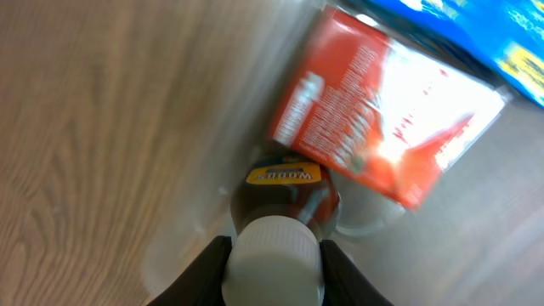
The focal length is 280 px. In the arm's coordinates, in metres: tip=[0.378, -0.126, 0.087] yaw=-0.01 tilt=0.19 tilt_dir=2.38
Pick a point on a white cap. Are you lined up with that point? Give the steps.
White cap: pixel (274, 254)
Where the gripper would land: (270, 251)
Error right in the picture ≈ 0.003 m
Error up in the picture ≈ 0.013 m
Picture right, in the arm's axes = (cos(yaw), sin(yaw)) = (cos(-0.01), sin(-0.01)) = (1.000, -0.010)
Picture up, in the arm's axes = (-sin(yaw), cos(yaw)) = (0.010, 1.000)
Move = error right × picture right + error up × picture up = 0.003 × (1.000, -0.010) + 0.013 × (0.010, 1.000) = (0.003, 0.013) m
Target = tip + move = (0.378, -0.126) + (0.003, 0.013) = (0.381, -0.113) m
Distance to move = √(0.003² + 0.013²) = 0.013 m
Lined up (within 0.02 m)? 0.013 < 0.02, so yes
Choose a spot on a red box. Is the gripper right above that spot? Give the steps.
Red box: pixel (383, 119)
Where the gripper would land: (270, 251)
Error right in the picture ≈ 0.046 m
Error up in the picture ≈ 0.036 m
Picture right, in the arm's axes = (cos(yaw), sin(yaw)) = (cos(-0.01), sin(-0.01)) = (1.000, -0.010)
Picture up, in the arm's axes = (-sin(yaw), cos(yaw)) = (0.010, 1.000)
Move = error right × picture right + error up × picture up = 0.046 × (1.000, -0.010) + 0.036 × (0.010, 1.000) = (0.046, 0.036) m
Target = tip + move = (0.378, -0.126) + (0.046, 0.036) = (0.424, -0.090) m
Distance to move = √(0.046² + 0.036²) = 0.058 m
Lined up (within 0.02 m)? 0.058 ≥ 0.02, so no
